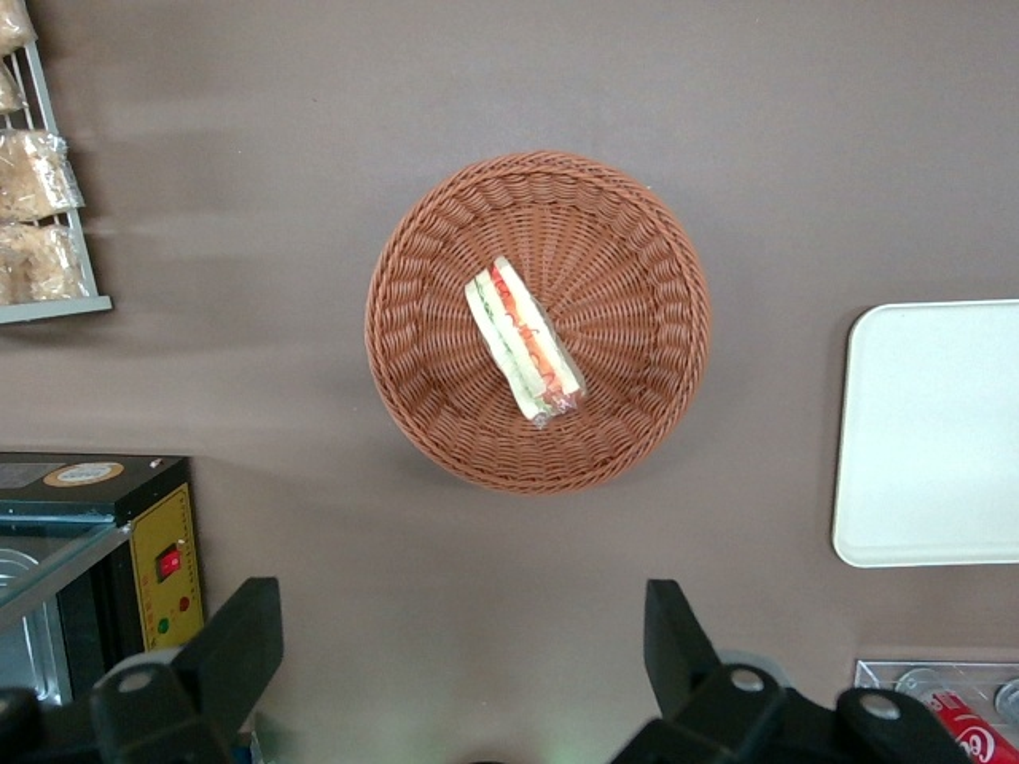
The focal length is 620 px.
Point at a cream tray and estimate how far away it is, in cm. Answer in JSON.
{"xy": [930, 430], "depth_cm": 59.3}
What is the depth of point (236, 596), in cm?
13.4
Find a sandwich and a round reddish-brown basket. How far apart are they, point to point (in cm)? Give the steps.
Sandwich: pixel (523, 343), depth: about 48.1 cm
Round reddish-brown basket: pixel (637, 430), depth: about 55.7 cm
Difference in the image plane: about 12.7 cm
Depth difference = 55.7 - 48.1 = 7.6 cm
Distance = sqrt(difference in the image plane^2 + depth difference^2) = sqrt(12.7^2 + 7.6^2) = 14.8 cm
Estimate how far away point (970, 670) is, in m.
0.655
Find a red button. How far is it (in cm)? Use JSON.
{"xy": [166, 561], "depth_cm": 57.0}
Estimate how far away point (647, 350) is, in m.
0.567
